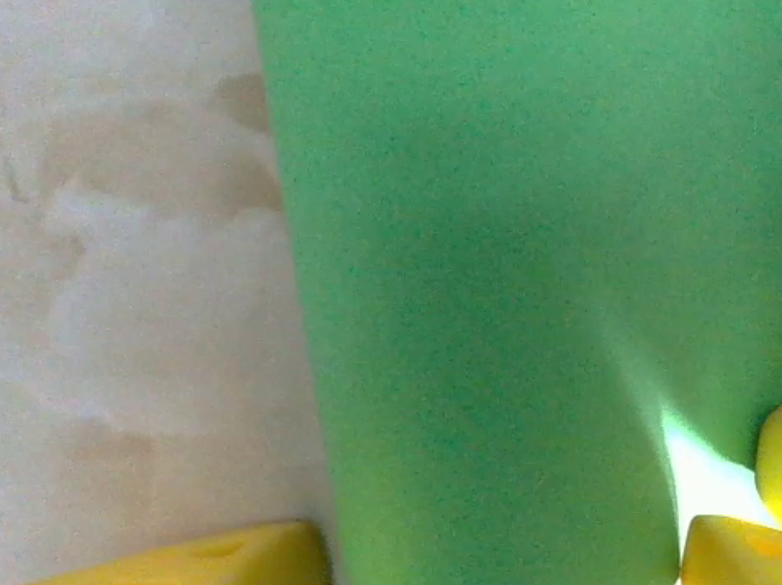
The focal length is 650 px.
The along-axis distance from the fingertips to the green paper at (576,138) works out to 15 millimetres.
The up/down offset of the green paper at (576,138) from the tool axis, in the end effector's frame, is 56 millimetres up.
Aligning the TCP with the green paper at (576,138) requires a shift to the right.
